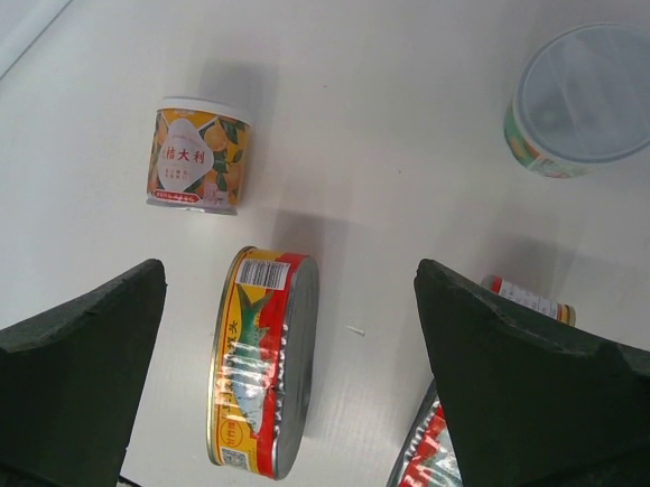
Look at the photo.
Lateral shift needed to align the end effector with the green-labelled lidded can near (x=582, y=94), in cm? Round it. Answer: Right by 14 centimeters
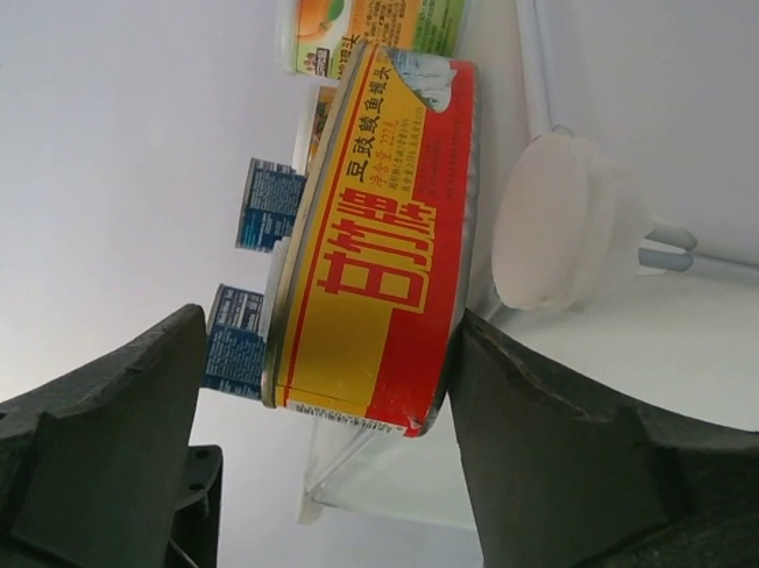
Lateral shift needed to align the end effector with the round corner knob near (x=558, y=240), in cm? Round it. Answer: Right by 4 centimeters
